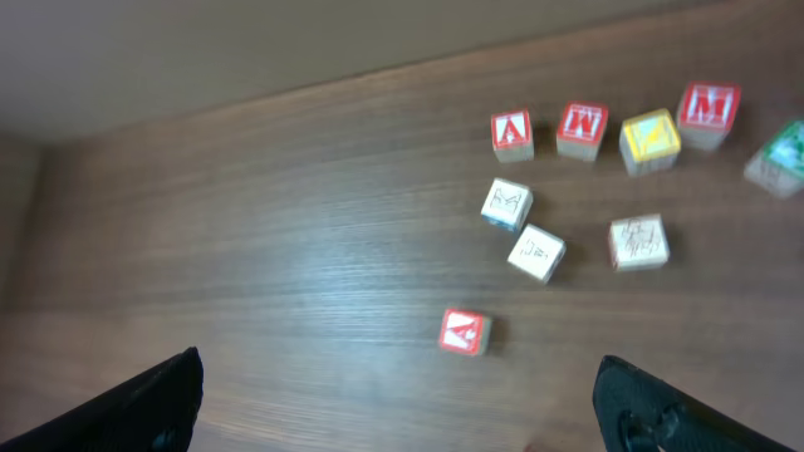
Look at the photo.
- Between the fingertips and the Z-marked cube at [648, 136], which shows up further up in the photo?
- In the photo, the Z-marked cube at [648, 136] appears further up.
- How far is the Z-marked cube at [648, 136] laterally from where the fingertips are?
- About 18.0 cm right.
